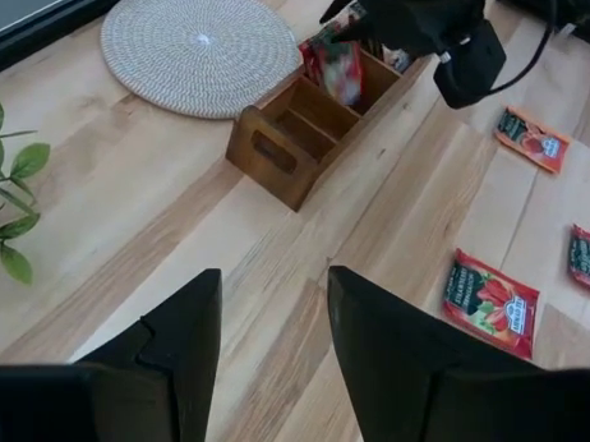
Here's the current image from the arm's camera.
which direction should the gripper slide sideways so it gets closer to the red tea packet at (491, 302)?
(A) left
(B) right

B

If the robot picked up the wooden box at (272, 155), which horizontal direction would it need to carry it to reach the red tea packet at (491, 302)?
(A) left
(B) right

B

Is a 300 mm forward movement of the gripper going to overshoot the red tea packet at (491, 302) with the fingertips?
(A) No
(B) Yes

B

